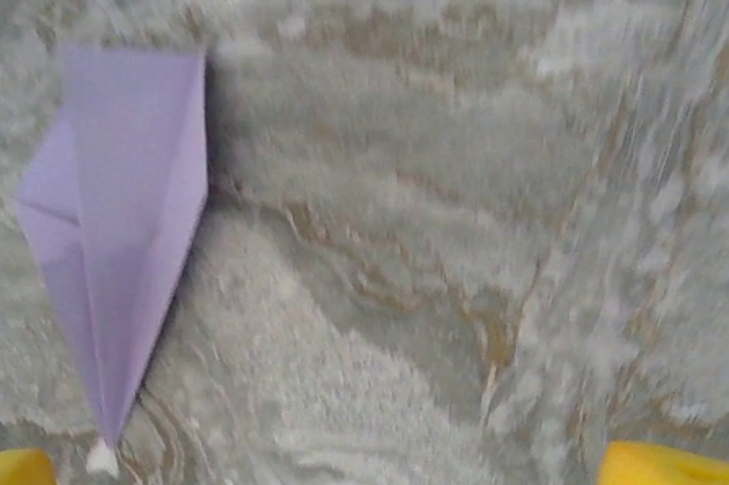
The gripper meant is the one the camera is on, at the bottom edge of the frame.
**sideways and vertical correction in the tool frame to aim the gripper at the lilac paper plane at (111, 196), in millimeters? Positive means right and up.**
(-116, -58)

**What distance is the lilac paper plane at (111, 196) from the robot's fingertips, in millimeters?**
289

